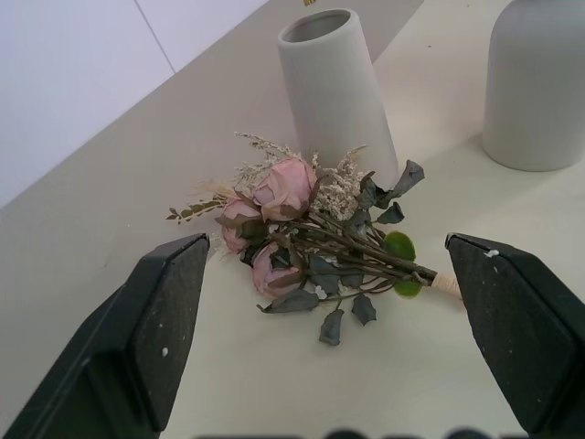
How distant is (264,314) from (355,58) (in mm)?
189

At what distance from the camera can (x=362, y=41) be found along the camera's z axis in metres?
0.234

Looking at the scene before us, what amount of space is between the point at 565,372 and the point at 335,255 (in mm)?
189

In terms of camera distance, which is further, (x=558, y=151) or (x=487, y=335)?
(x=558, y=151)

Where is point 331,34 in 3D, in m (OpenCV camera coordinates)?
(0.024, -0.114, 0.218)

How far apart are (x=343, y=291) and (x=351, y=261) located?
0.074ft

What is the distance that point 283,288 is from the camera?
0.820 ft

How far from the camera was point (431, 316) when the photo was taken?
231 millimetres

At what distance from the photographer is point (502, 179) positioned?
28.5 centimetres

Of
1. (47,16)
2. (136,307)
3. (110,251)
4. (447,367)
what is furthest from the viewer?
(47,16)

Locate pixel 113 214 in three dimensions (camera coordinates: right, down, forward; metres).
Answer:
(-0.210, -0.008, 0.422)

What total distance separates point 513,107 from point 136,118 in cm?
55.0

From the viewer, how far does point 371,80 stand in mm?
252

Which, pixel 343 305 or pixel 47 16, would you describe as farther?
pixel 47 16

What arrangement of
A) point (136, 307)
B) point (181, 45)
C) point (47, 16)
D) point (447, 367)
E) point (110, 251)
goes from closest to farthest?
1. point (136, 307)
2. point (447, 367)
3. point (110, 251)
4. point (47, 16)
5. point (181, 45)

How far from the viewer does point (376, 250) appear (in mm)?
231

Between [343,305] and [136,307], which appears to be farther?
[343,305]

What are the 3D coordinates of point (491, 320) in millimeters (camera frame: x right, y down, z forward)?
(46, 23, 82)

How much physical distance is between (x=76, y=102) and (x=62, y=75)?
4.2 cm

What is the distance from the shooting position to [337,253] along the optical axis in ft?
0.810

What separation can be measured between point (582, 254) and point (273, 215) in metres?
0.199

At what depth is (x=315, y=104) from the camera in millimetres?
246

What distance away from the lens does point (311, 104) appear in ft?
0.810
